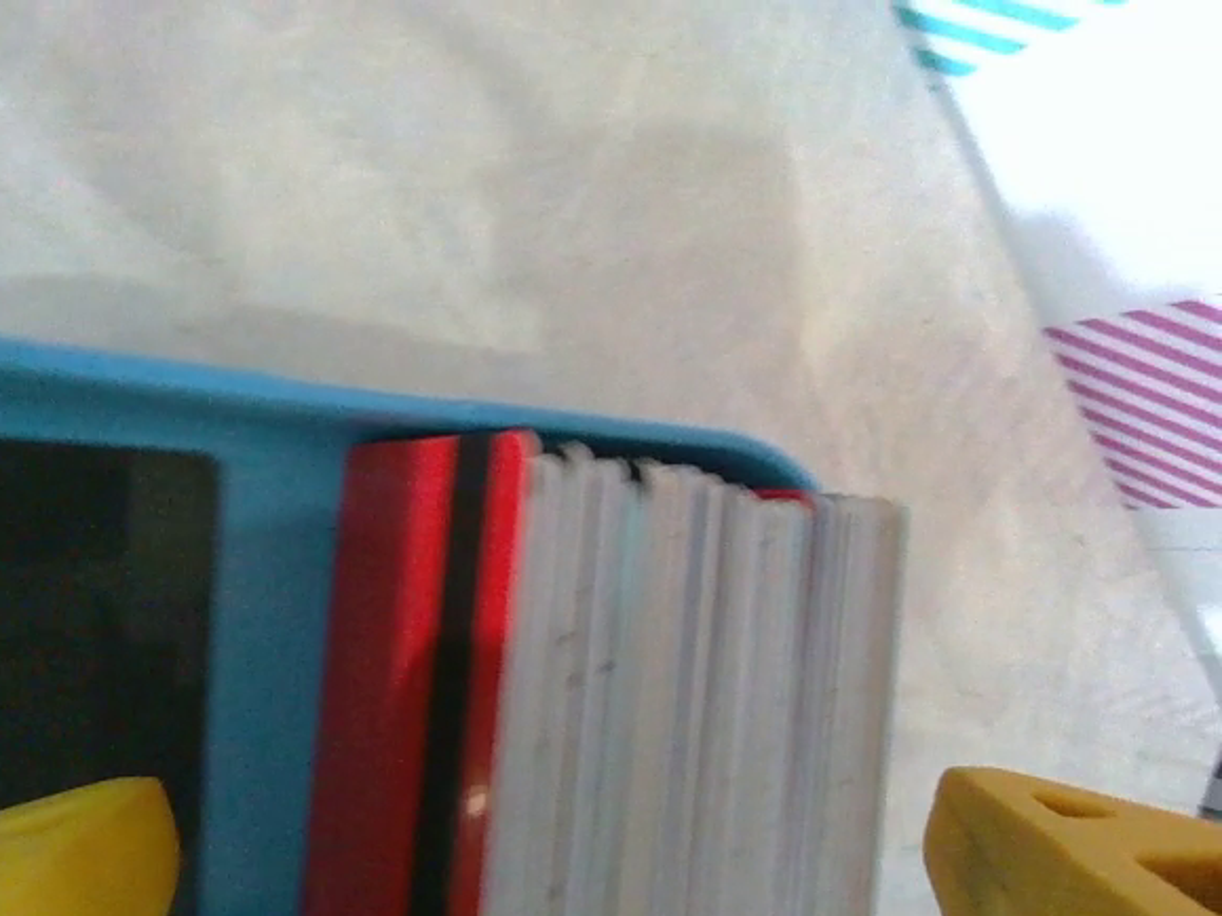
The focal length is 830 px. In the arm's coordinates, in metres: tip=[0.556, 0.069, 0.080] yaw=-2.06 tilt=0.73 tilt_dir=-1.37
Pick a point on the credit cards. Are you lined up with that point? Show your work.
Credit cards: at (684, 720)
Spot straight below the gripper: (545, 819)
Offset right in the picture ~ 0.021 m
Offset up in the picture ~ 0.008 m
Picture right, in the arm's axes = (cos(yaw), sin(yaw)) = (cos(-2.06), sin(-2.06)) = (-0.470, -0.883)
Picture up, in the arm's axes = (-sin(yaw), cos(yaw)) = (0.883, -0.470)
Move = offset right * picture right + offset up * picture up = 0.021 * (-0.470, -0.883) + 0.008 * (0.883, -0.470) = (-0.003, -0.022) m
Target = tip + move = (0.556, 0.069) + (-0.003, -0.022) = (0.553, 0.047) m
Distance to move = sqrt((-0.003)**2 + (-0.022)**2) = 0.022 m
Lined up (within 0.02 m)? 0.022 >= 0.02, so no
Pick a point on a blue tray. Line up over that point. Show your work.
Blue tray: at (275, 613)
Spot straight below the gripper: (545, 819)
Offset right in the picture ~ -0.013 m
Offset up in the picture ~ 0.019 m
Picture right, in the arm's axes = (cos(yaw), sin(yaw)) = (cos(-2.06), sin(-2.06)) = (-0.470, -0.883)
Picture up, in the arm's axes = (-sin(yaw), cos(yaw)) = (0.883, -0.470)
Move = offset right * picture right + offset up * picture up = -0.013 * (-0.470, -0.883) + 0.019 * (0.883, -0.470) = (0.023, 0.003) m
Target = tip + move = (0.556, 0.069) + (0.023, 0.003) = (0.579, 0.072) m
Distance to move = sqrt(0.023**2 + 0.003**2) = 0.023 m
Lined up already (within 0.02 m)? 0.023 >= 0.02, so no
